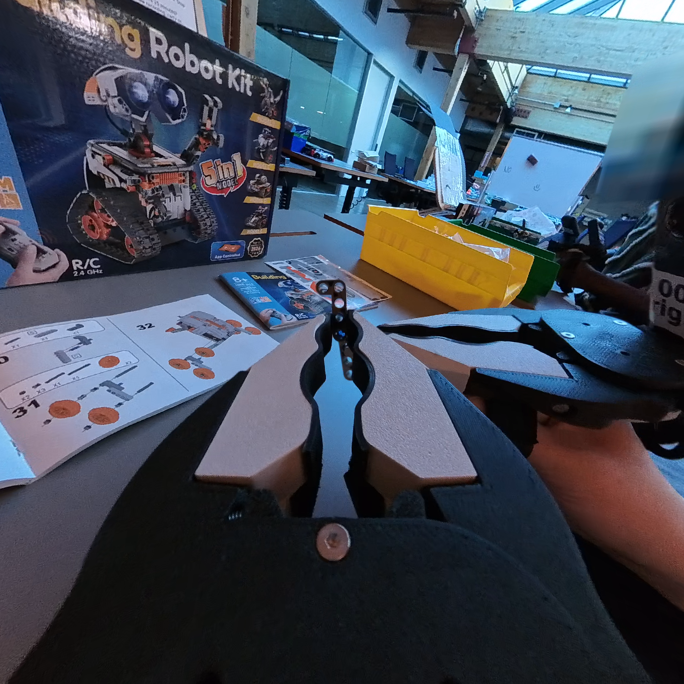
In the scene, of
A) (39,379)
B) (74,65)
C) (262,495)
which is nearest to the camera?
(262,495)

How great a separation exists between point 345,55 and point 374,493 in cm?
673.1

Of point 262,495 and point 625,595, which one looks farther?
point 625,595

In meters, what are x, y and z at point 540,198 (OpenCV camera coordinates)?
(2.167, -1.564, 3.137)

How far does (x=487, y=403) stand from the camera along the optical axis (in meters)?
0.14

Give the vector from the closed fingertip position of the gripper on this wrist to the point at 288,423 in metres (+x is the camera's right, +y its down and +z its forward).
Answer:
(-0.014, 0.036, -0.076)

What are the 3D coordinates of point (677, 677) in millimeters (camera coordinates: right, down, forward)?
(154, 154, 132)

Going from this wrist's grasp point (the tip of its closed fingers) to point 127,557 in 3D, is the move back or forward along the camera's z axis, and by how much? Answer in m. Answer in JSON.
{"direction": "back", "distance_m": 0.101}

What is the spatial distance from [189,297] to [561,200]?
156.07 inches

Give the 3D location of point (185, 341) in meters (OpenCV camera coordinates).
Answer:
(-0.139, 0.000, 0.253)

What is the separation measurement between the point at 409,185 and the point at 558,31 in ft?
11.42

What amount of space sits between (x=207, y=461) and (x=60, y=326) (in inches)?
9.62

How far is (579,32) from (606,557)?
276.80 inches

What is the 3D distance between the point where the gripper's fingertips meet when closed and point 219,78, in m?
0.31

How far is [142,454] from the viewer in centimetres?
16.8

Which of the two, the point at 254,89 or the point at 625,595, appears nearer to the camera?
the point at 625,595

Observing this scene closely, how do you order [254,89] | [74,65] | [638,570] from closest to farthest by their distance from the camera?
[638,570] < [74,65] < [254,89]

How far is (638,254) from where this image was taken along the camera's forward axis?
1.07 meters

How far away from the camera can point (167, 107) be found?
266 millimetres

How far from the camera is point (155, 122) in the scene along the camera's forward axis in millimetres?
265

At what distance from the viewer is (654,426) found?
0.549 ft

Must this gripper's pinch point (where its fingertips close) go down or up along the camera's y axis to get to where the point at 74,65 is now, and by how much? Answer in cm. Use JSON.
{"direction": "up", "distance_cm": 19.1}

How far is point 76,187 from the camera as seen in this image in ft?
0.81

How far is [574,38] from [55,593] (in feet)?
23.48

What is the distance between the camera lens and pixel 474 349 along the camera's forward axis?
0.467ft

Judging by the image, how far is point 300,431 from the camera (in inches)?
2.94

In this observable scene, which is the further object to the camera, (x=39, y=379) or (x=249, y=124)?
(x=249, y=124)
